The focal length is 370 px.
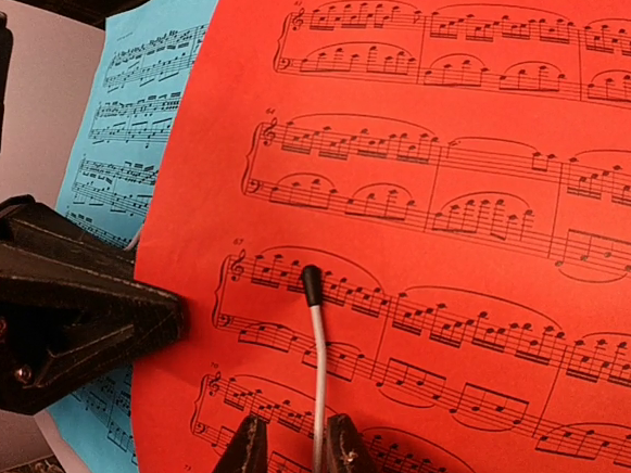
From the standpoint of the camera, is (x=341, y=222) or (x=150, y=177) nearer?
(x=341, y=222)

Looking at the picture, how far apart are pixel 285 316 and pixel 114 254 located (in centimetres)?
6.7

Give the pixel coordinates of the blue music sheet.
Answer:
(142, 110)

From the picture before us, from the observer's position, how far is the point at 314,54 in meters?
0.115

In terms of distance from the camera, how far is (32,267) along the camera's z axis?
3.58 inches

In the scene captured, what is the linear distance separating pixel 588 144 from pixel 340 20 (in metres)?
0.088

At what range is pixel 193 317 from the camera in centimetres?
12.3

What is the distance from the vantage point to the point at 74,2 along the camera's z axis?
2.526 meters

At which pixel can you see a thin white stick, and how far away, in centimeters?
(320, 354), 10.1 centimeters

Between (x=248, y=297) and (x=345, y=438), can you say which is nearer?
(x=345, y=438)

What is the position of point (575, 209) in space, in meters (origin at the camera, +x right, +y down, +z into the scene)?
(0.066, -0.007, 0.079)

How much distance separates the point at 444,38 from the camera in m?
0.100

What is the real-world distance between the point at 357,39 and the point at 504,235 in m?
0.075

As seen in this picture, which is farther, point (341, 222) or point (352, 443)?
point (341, 222)

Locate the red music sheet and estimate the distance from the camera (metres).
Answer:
(446,122), 0.098 metres

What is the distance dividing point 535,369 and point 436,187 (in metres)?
0.055

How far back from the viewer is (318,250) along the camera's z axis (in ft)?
0.350

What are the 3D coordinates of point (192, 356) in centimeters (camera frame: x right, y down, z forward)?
(-4.4, 4.3, 12.4)

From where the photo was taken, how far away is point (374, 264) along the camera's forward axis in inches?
3.92

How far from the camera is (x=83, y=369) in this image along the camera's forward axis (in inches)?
3.98
